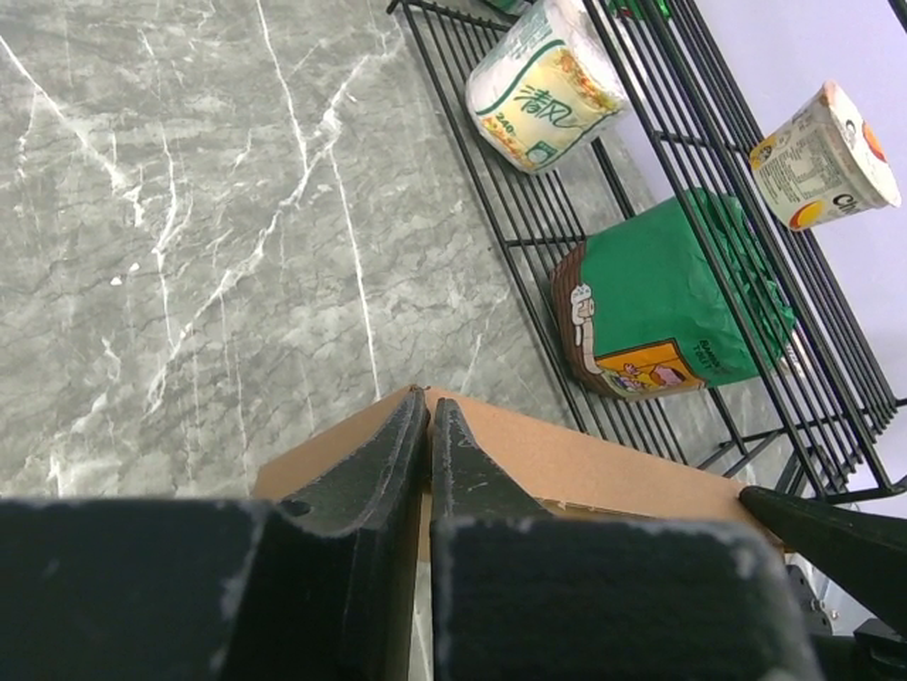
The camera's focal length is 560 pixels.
To be in line with the box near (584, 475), the fingertips should slide 1.9 in right.
The distance separating the green bag near (646, 325) from the fingertips is 8.9 in.
The image puts the box at a depth of 7.0 in.
